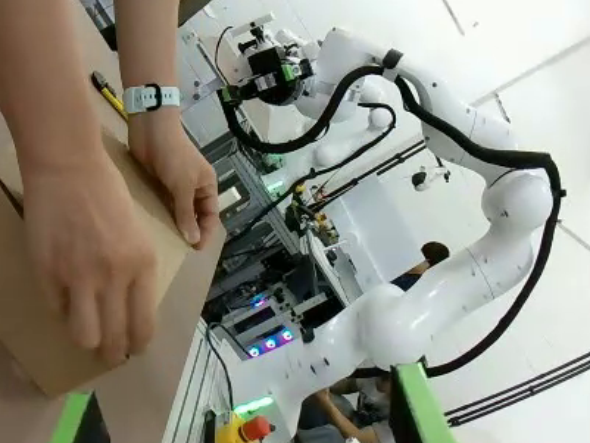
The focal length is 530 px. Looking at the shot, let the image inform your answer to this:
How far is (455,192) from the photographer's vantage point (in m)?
3.958

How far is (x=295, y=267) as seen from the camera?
2.817 metres

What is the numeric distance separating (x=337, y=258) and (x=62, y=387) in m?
2.415

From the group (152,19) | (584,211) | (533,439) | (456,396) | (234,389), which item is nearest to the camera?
(152,19)

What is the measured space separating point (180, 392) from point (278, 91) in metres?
0.524

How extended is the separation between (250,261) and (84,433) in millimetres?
2651

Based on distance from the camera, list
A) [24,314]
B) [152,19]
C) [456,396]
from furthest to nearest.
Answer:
[456,396] > [152,19] > [24,314]

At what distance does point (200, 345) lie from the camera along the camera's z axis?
1.008m

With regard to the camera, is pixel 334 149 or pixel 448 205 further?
pixel 448 205

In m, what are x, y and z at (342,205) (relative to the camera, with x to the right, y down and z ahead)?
(0.256, -0.088, 2.883)

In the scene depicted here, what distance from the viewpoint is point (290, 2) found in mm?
3743

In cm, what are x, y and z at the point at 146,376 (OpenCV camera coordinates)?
(-15.5, 16.3, 53.1)

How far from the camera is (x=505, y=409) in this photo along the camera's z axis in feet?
8.889

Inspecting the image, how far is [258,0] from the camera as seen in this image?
3.737 meters

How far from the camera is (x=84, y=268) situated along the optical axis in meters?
0.320

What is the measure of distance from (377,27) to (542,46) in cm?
135.3

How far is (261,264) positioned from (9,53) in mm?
2478

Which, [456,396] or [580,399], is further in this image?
[456,396]

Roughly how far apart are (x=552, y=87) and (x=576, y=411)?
2.600 meters

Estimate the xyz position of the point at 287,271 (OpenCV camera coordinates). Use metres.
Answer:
(-0.037, 0.265, 2.831)

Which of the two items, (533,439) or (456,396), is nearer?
(533,439)

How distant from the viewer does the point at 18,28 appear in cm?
28.7

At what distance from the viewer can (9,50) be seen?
29.0cm
